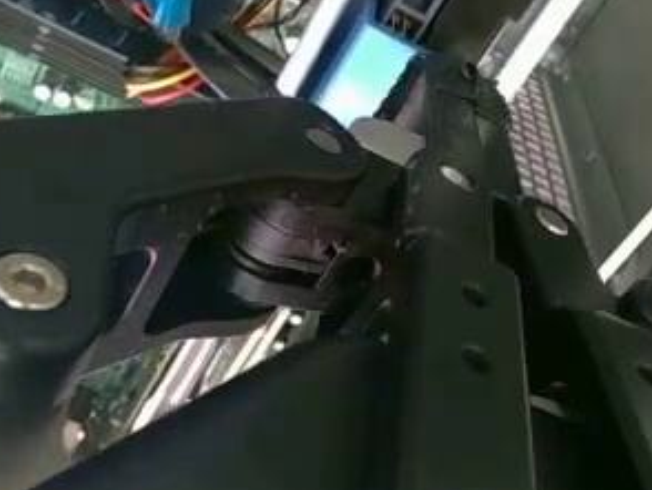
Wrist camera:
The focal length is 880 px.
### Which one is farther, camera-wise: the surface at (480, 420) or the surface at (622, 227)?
the surface at (622, 227)

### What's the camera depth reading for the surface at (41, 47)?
around 324 mm

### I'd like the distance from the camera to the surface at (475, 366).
around 83 mm

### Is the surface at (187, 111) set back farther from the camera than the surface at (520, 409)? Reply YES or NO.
YES

